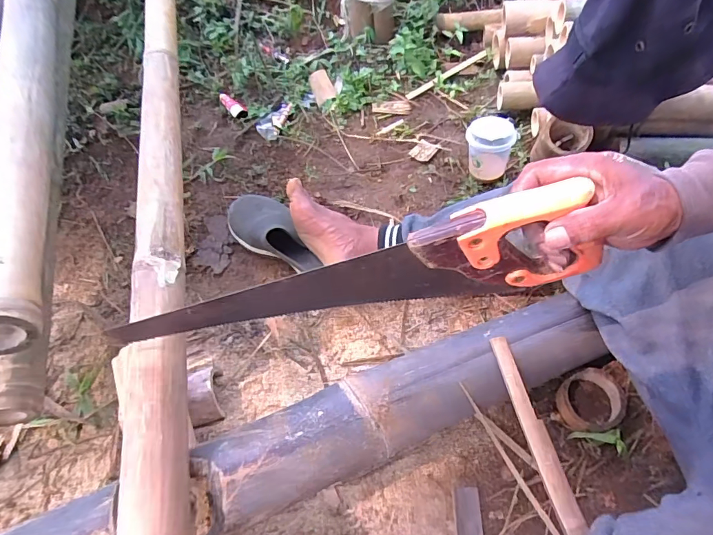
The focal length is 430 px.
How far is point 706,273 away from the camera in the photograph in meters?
0.412

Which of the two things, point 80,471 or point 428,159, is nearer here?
point 80,471

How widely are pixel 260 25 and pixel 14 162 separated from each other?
84.5 centimetres

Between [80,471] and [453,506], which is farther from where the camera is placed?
[80,471]

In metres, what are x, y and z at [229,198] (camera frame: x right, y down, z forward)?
(-0.257, -0.143, 0.923)

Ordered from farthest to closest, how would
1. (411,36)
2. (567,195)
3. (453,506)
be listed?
(411,36), (453,506), (567,195)

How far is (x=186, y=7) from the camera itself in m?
1.235

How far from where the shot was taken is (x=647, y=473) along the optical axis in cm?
52.2

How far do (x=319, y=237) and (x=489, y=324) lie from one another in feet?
1.037

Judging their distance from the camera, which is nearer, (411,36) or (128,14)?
(411,36)

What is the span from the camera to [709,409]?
14.59 inches

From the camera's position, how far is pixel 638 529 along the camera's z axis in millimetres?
234

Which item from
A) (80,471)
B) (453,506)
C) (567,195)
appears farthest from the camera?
(80,471)

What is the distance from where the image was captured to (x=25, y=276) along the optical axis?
0.482 metres

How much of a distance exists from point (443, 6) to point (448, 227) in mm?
958

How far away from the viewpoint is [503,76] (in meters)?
0.948

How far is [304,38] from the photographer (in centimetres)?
116.9

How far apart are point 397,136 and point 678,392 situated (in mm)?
718

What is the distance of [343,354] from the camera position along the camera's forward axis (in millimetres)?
682

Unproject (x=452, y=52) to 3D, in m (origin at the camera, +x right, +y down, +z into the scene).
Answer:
(0.237, -0.526, 1.038)

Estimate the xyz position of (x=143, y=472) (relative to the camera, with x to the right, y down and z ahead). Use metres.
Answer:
(-0.187, 0.183, 0.406)

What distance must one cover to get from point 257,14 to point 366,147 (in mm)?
578

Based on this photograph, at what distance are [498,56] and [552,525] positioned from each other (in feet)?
3.067
